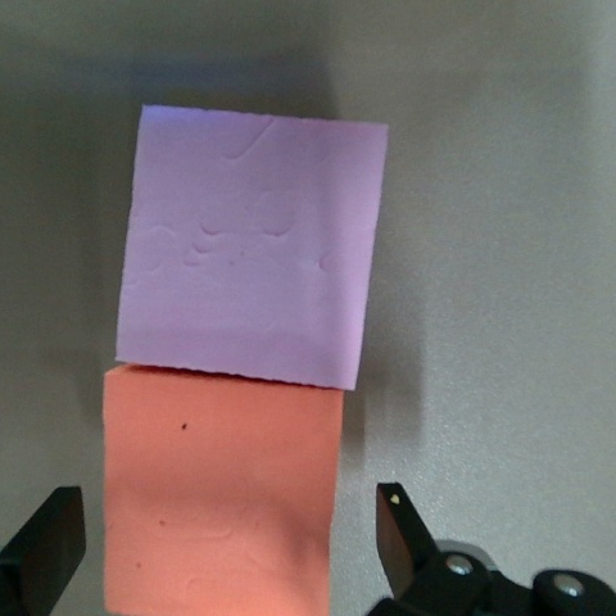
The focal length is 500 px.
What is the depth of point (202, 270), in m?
0.12
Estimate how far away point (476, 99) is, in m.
0.17
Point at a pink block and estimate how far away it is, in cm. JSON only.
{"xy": [250, 263], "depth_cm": 11.8}
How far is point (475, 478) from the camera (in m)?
0.17
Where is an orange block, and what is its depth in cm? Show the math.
Pixel: (220, 494)
Edge pixels: (104, 489), (333, 501)
Size in the image = sqrt((333 - 104)^2 + (501 - 489)^2) = 229 px
Actual size: about 5.7 cm
Distance = focal length * actual size / size in the image = 500 * 5.7 / 229 = 12.4 cm
